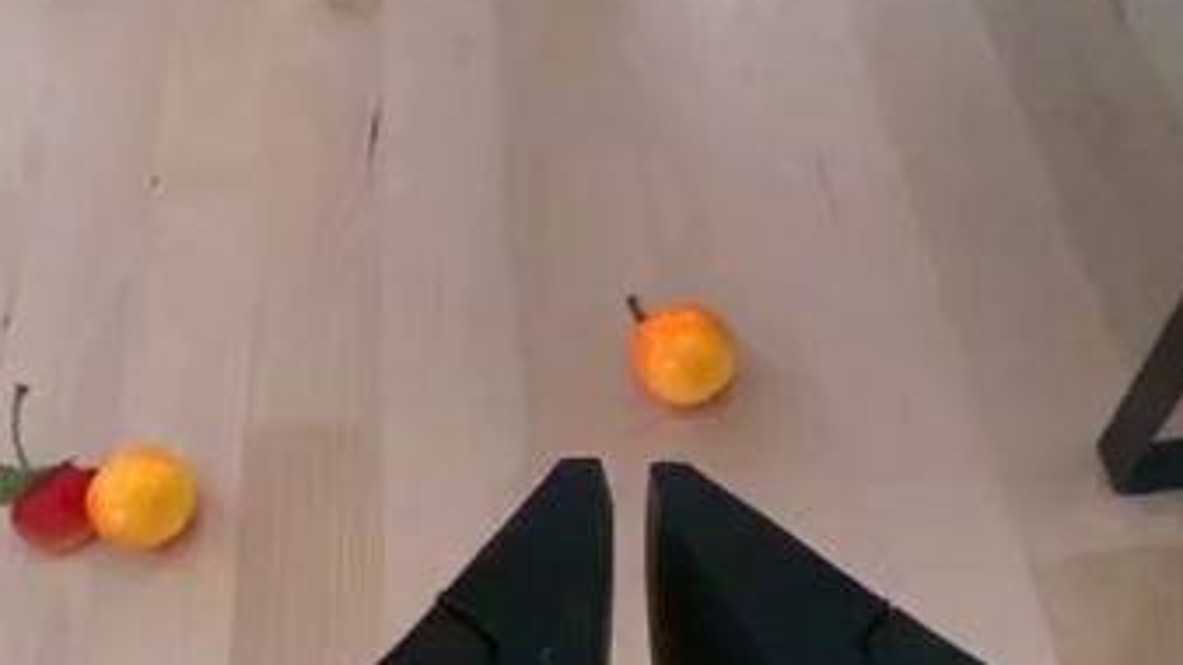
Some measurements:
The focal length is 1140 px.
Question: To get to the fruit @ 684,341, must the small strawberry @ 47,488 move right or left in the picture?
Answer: right

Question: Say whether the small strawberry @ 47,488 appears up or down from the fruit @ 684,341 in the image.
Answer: down

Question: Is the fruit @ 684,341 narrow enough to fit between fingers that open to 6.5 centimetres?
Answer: Yes

